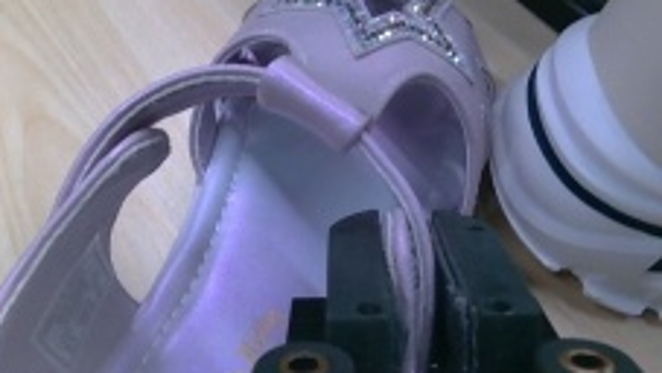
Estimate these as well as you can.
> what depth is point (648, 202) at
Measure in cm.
I'd estimate 13.3 cm.
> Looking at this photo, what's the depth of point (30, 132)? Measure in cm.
19.0 cm.
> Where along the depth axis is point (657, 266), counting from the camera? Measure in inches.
About 5.5 in from the camera.
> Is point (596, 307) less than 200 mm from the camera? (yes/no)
yes
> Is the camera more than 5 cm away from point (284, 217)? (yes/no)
yes
